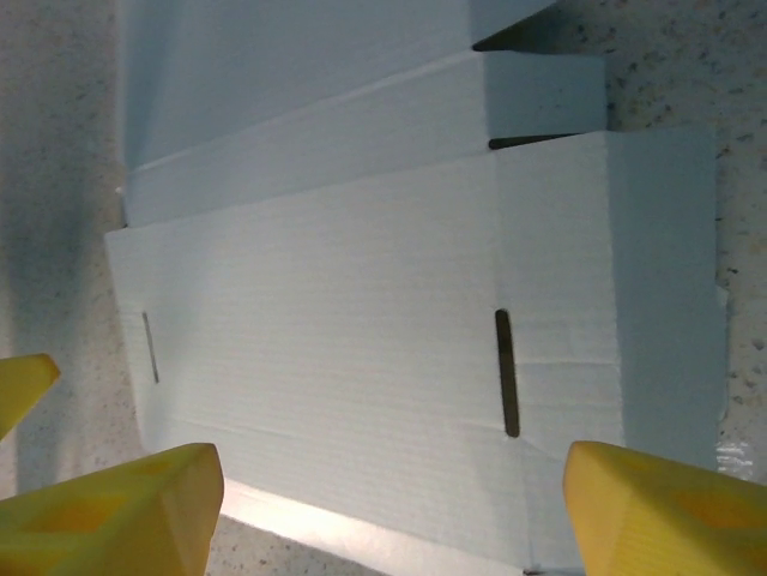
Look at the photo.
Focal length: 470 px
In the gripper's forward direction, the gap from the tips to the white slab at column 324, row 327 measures 9 centimetres.
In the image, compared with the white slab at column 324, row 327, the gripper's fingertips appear lower.
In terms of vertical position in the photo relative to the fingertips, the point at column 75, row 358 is further up.
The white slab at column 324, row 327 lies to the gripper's left.
